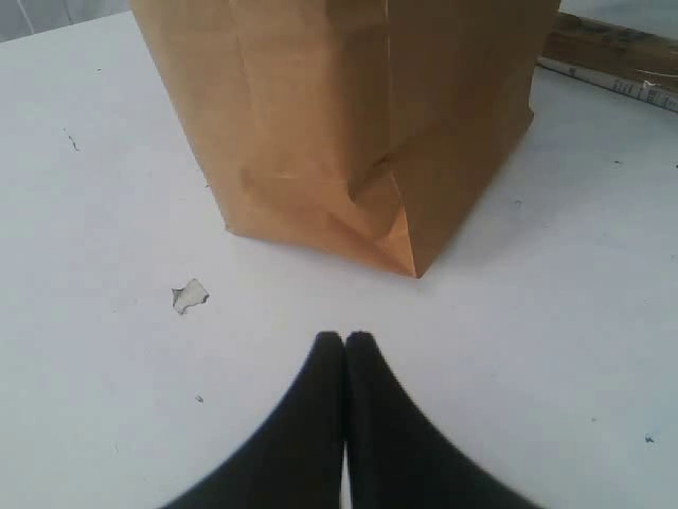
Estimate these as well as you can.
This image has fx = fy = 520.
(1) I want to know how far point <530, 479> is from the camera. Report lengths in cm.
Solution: 19.4 cm
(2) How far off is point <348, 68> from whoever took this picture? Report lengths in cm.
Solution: 18.6 cm
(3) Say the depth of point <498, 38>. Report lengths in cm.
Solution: 24.1 cm
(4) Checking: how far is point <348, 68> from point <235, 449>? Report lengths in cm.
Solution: 15.2 cm
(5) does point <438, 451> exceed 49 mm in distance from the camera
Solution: yes
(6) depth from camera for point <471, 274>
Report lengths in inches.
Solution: 10.8 in
